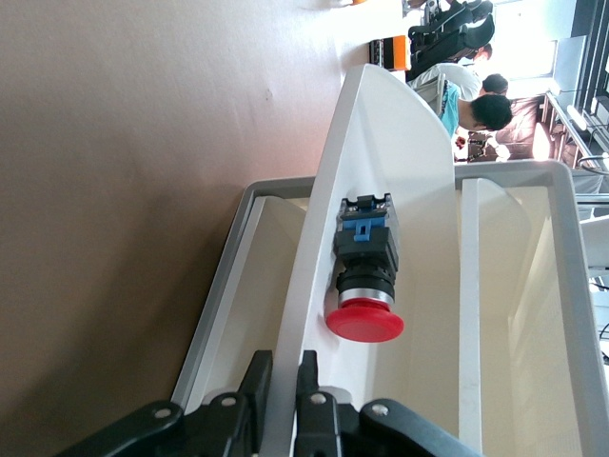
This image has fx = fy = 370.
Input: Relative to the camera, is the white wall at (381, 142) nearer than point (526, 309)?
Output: Yes
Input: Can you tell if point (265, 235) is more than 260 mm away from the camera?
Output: Yes
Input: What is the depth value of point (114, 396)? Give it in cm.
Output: 24.6 cm
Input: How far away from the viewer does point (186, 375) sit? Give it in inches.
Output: 11.7 in
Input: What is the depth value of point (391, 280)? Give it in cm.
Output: 18.7 cm
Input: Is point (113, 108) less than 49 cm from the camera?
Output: Yes
